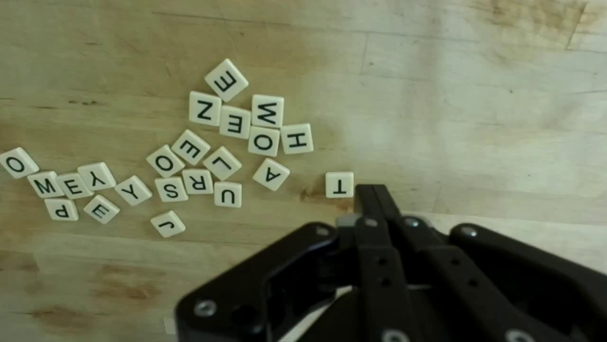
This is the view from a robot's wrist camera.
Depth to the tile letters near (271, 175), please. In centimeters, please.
Around 23.3 cm
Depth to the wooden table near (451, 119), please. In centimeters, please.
Around 21.2 cm
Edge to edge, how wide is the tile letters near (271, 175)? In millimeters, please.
Around 19 mm
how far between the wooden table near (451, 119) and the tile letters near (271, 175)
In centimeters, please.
Around 11.8 cm
